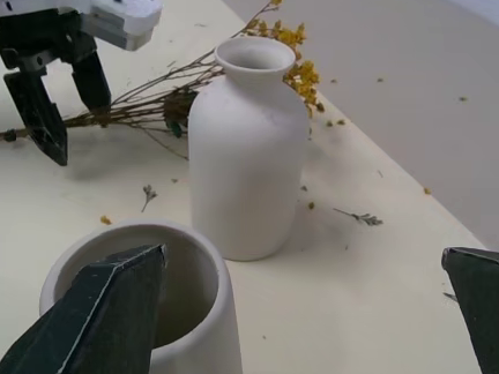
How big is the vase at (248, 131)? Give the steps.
Actual size ≈ 14.4 cm
Opposite edges: (248, 37), (248, 260)
Apparent size = 260 - 37 = 223 px
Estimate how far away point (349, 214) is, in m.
0.367
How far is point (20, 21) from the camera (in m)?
0.303
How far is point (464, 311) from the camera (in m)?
0.096
